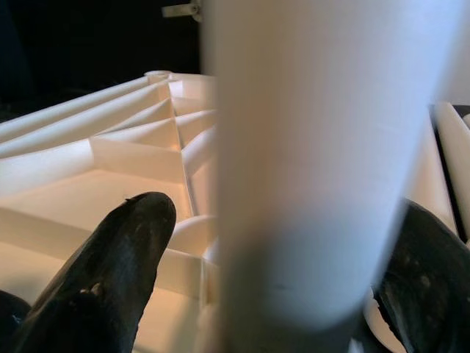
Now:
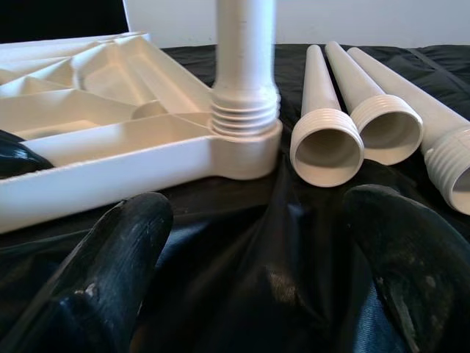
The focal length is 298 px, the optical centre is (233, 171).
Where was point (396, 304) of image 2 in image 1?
on the gripper
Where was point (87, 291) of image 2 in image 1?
on the gripper
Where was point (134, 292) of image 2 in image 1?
on the gripper
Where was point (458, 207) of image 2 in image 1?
out of view
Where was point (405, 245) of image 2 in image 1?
on the gripper
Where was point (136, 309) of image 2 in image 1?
on the gripper
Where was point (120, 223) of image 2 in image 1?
on the gripper
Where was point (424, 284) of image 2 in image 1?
on the gripper
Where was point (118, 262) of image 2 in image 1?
on the gripper
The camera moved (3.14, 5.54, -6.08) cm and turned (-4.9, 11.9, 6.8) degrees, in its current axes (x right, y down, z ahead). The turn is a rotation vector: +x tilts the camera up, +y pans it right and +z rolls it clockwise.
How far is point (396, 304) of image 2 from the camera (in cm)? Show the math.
Match in image 1: it moves with the camera, so can't triangulate
Estimated depth ≈ 7.0 cm
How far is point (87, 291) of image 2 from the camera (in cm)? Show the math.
Match in image 1: it moves with the camera, so can't triangulate
Estimated depth ≈ 5.6 cm
